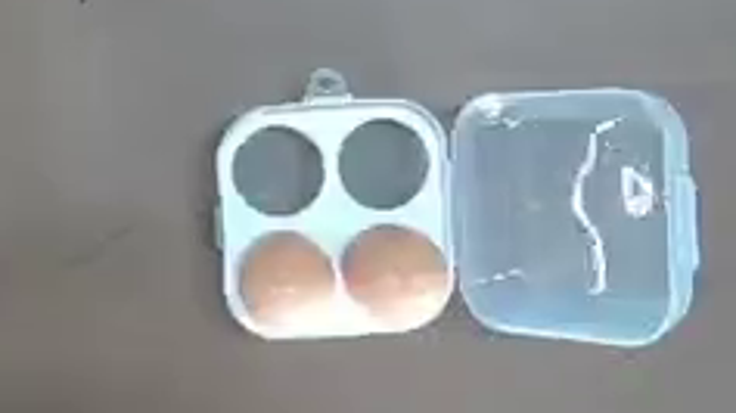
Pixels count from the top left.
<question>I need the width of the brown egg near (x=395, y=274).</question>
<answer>4.8 cm</answer>
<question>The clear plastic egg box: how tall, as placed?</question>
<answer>10.3 cm</answer>
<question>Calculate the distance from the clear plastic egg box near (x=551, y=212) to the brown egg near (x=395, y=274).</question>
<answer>7.4 cm</answer>
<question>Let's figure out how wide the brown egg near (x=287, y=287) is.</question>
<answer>4.1 cm</answer>
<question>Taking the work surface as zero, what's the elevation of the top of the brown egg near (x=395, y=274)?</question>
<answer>4.4 cm</answer>
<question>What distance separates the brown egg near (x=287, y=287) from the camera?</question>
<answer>52.2 cm</answer>
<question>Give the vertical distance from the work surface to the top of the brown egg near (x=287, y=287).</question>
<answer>4.7 cm</answer>
